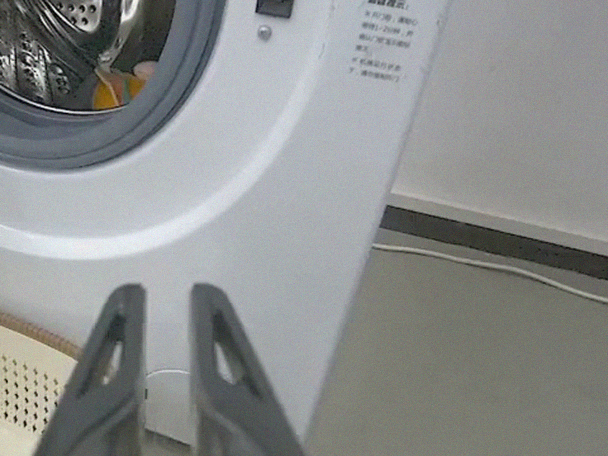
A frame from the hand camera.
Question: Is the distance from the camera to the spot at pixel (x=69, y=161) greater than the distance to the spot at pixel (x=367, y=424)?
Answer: no

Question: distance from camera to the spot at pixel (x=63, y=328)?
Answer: about 57.2 cm

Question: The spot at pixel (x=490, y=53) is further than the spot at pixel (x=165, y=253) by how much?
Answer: about 42.8 cm

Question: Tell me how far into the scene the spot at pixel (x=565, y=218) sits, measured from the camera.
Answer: about 102.4 cm

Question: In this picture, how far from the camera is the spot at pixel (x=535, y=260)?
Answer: about 106.2 cm

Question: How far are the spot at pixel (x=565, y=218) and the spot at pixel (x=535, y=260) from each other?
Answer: about 7.9 cm

